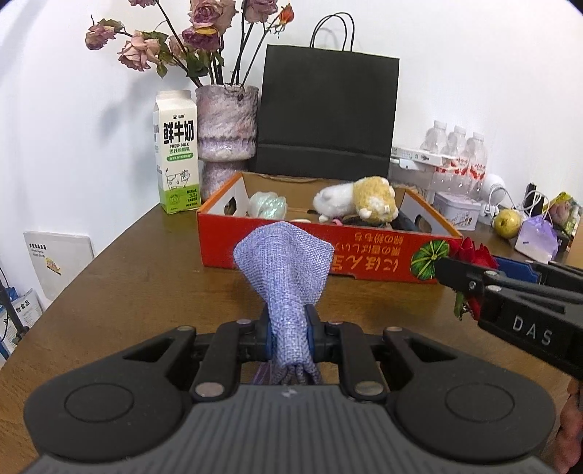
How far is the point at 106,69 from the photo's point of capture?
19.26 inches

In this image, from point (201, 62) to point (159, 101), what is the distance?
4.27 inches

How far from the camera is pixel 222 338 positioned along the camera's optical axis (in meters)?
0.086

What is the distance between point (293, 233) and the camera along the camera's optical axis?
0.205m

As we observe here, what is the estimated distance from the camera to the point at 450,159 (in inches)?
17.60

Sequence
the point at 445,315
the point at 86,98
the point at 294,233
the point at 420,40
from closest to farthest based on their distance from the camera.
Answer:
the point at 294,233
the point at 445,315
the point at 420,40
the point at 86,98

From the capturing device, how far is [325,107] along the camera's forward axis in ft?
1.497

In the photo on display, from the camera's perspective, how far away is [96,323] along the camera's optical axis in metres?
0.221

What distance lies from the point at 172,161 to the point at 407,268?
425mm

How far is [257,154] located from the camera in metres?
0.498

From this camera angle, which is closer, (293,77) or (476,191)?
(293,77)

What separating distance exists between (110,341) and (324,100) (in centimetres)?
49.1

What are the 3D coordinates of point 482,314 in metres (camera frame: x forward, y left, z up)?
(0.100, -0.089, -0.033)

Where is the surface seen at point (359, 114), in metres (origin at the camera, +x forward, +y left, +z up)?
(0.454, -0.129, 0.238)

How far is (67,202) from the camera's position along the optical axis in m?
0.653

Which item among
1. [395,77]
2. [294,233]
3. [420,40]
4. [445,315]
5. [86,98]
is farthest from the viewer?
[86,98]

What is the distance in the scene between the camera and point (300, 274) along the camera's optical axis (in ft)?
0.584

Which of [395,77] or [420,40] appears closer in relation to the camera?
[395,77]

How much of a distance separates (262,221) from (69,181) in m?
0.753

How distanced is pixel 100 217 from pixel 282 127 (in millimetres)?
612

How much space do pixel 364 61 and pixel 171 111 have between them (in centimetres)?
36.2

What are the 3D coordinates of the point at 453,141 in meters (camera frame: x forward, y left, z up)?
(0.546, -0.400, 0.248)

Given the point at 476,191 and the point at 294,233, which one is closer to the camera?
the point at 294,233
